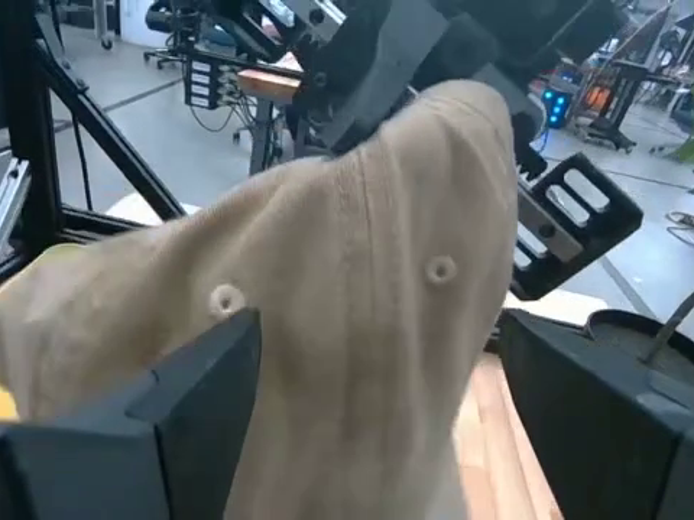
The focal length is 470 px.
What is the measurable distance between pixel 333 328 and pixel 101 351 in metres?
0.066

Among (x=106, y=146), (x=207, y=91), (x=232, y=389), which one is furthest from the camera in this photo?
(x=207, y=91)

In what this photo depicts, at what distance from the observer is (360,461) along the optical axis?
11.6 cm

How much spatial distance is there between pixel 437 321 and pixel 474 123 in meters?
0.052

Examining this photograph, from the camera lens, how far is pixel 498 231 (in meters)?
0.120

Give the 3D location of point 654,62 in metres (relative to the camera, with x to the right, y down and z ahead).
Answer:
(2.837, -1.823, 4.399)

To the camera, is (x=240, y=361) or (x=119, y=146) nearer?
(x=240, y=361)

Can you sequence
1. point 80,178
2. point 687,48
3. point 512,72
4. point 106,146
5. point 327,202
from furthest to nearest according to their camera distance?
1. point 687,48
2. point 80,178
3. point 106,146
4. point 512,72
5. point 327,202

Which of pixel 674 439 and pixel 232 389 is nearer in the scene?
pixel 674 439

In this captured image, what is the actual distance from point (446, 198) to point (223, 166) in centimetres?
295.8

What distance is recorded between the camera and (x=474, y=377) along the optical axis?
51.6 centimetres

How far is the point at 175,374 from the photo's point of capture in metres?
0.071

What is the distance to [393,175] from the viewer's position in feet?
0.373

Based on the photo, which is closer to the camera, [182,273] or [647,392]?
[647,392]

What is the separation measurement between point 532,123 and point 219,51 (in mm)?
1806

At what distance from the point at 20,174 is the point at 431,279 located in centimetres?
54.4

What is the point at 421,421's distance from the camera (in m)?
0.116

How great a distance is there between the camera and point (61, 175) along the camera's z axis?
0.544 meters

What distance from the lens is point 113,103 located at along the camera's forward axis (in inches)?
135.93

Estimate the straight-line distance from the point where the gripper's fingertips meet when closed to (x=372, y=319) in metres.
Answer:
0.004

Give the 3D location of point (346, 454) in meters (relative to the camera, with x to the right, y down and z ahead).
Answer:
(0.000, 0.048, 0.117)

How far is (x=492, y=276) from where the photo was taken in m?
0.122

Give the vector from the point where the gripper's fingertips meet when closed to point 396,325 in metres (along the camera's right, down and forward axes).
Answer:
(0.005, -0.002, 0.002)

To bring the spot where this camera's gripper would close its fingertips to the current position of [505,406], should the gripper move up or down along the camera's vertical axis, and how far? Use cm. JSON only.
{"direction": "down", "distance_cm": 13.2}

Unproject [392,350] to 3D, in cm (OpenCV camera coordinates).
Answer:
(1.1, 2.1, 11.2)

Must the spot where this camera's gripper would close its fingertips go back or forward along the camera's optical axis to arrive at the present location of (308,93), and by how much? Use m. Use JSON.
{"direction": "forward", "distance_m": 0.076}

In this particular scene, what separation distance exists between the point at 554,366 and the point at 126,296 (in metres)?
0.106
